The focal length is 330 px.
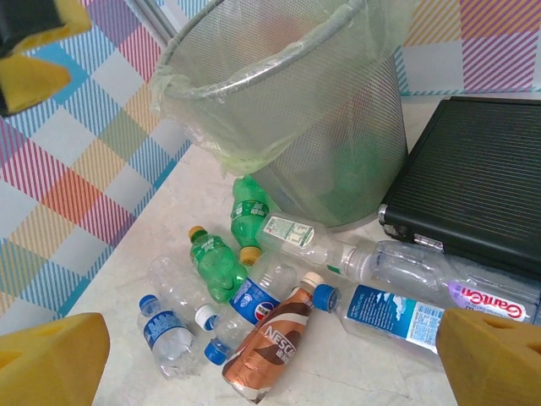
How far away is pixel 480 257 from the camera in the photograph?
0.33m

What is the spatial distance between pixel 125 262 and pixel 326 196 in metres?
0.47

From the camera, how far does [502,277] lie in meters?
0.31

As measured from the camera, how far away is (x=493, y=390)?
7.2 cm

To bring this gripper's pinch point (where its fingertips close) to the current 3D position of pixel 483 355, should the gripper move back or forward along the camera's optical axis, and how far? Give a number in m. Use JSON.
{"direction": "back", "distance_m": 0.018}

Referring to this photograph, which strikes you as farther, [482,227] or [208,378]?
[208,378]

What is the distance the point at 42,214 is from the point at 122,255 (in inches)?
6.85

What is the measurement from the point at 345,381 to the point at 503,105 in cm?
37.4

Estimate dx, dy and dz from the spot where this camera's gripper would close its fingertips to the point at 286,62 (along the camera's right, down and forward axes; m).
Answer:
(0.014, -0.146, 0.165)

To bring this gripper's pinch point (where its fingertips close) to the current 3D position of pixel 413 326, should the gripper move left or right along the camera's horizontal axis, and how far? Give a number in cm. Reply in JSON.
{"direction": "right", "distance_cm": 14.0}

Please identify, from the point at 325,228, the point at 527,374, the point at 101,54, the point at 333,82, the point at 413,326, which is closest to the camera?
the point at 527,374

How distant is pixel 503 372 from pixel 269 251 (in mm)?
400

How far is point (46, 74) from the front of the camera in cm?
31.1

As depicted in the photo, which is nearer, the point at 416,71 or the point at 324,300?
the point at 324,300

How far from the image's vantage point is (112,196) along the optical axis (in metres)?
0.76

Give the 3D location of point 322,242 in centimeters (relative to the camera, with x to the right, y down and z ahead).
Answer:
(7.1, 4.8, 42.2)

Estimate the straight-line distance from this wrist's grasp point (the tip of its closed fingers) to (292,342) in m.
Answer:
0.32

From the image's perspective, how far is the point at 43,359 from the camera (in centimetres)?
6.8

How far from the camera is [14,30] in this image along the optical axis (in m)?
0.20

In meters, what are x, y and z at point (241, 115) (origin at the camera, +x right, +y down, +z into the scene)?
(-0.022, -0.079, 0.295)

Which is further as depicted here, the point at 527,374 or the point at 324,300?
the point at 324,300

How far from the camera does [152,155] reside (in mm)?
821

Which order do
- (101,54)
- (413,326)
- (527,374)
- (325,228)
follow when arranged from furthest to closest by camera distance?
(101,54) → (325,228) → (413,326) → (527,374)

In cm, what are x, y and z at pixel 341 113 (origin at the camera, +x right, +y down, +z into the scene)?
(7.3, -8.7, 32.0)

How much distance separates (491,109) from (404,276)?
234mm

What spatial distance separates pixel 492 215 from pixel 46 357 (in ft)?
1.24

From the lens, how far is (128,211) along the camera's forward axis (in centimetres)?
79.7
